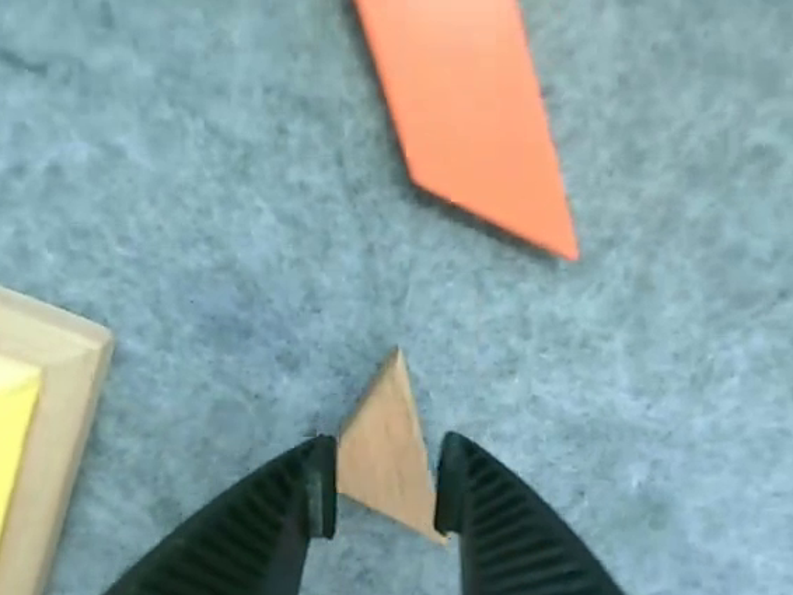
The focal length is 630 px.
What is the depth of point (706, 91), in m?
0.12
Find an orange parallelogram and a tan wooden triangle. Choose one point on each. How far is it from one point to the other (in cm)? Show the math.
Orange parallelogram: at (453, 62), depth ≈ 10.8 cm
Tan wooden triangle: at (376, 433), depth ≈ 13.0 cm
Offset across the image ≈ 6.8 cm
Depth offset = 13.0 − 10.8 = 2.2 cm
Distance = √(offset across the image² + depth offset²) = √(6.8² + 2.2²) = 7.1 cm
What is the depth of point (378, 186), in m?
0.12
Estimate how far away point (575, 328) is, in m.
0.13
